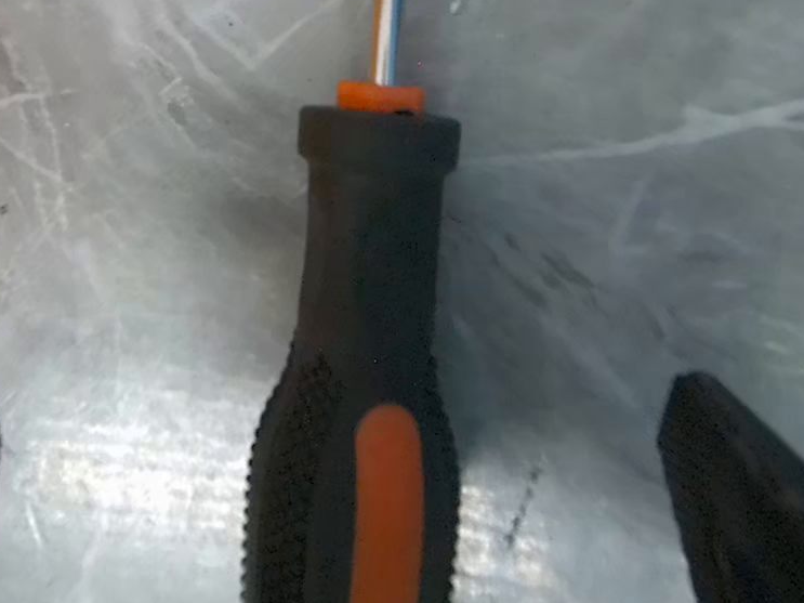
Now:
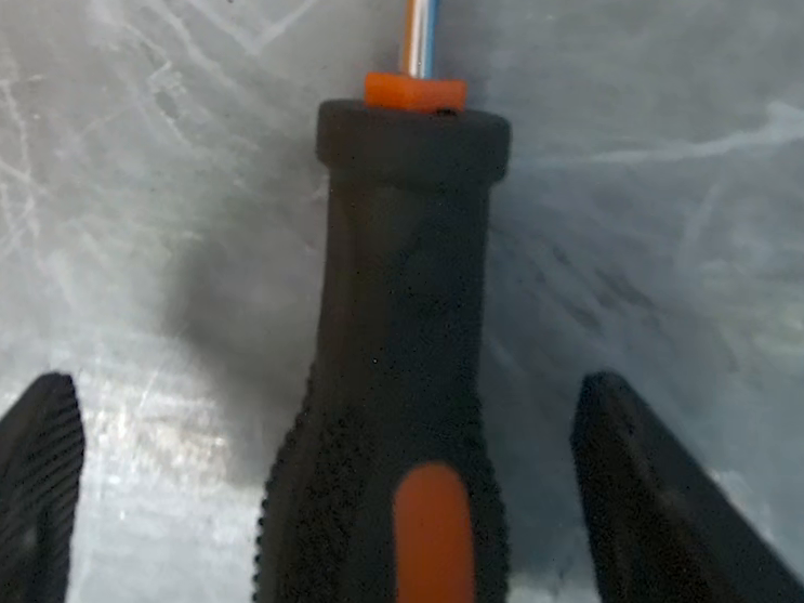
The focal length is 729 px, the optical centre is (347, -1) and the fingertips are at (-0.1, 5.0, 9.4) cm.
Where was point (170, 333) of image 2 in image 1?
[178, 312]
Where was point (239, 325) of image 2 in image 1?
[237, 303]
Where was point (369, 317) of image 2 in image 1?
[337, 288]
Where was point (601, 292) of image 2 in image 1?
[546, 273]
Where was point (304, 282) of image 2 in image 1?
[291, 264]
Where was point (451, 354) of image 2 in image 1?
[409, 323]
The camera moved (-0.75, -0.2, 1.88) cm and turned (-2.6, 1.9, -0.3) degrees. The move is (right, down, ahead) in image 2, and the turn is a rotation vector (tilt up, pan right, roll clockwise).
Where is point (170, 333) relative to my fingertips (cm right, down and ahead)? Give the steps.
Match in image 1: (178, 312)
Lens distortion: small
With the camera's turn undone = (178, 312) rotated by (2.6, -1.9, 0.3) degrees = (154, 275)
Parallax in y = 275 − 333 = -58 px
Pixels from centre = 275 − (-1) = 276 px
Depth = (focal length × move down − pixels from centre × move ahead) ÷ parallax = (729 × (-0.2) − 276 × 1.88) ÷ (-58) = (-145.8 − 518.88) ÷ (-58) = -664.68 ÷ (-58) = 11.5 cm
Right of the camera ≈ -2.8 cm
Down from the camera ≈ 4.9 cm
From the fingertips = (right, down, depth) − fingertips = (-2.8, 4.9, 11.5) − (-0.1, 5.0, 9.4) = (-2.7, -0.1, 2.1) cm
Would the fingertips close on that exact spot? no
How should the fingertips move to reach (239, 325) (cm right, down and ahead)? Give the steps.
Match in image 1: (237, 303)
Lens distortion: small
With the camera's turn undone = (237, 303) rotated by (2.6, -1.9, 0.3) degrees = (213, 266)
Parallax in y = 266 − 325 = -59 px
Pixels from centre = 266 − (-1) = 267 px
Depth = (focal length × move down − pixels from centre × move ahead) ÷ parallax = (729 × (-0.2) − 267 × 1.88) ÷ (-59) = (-145.8 − 501.96) ÷ (-59) = -647.76 ÷ (-59) = 11.0 cm
Right of the camera ≈ -1.6 cm
Down from the camera ≈ 4.6 cm
From the fingertips = (right, down, depth) − fingertips = (-1.6, 4.6, 11.0) − (-0.1, 5.0, 9.4) = (-1.5, -0.4, 1.6) cm
Would the fingertips close on that exact spot? no
